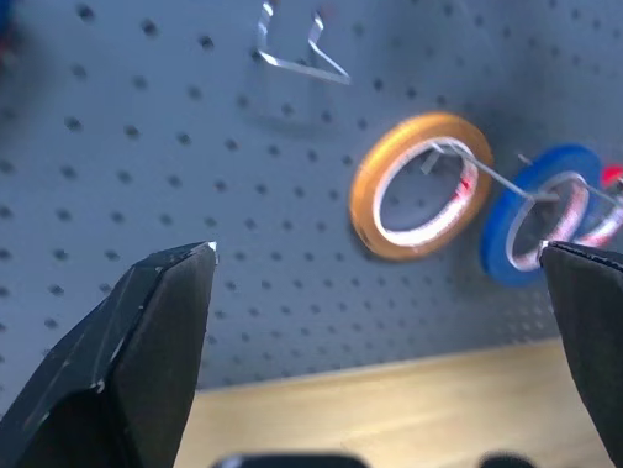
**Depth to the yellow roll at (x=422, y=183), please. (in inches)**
I'd estimate 12 inches.

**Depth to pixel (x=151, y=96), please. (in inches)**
I'd estimate 9 inches.

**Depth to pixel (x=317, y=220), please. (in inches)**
I'd estimate 12 inches.

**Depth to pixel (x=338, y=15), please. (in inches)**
I'd estimate 9 inches.

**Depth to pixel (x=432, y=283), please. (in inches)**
I'd estimate 15 inches.

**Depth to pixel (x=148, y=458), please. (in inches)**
I'd estimate 3 inches.

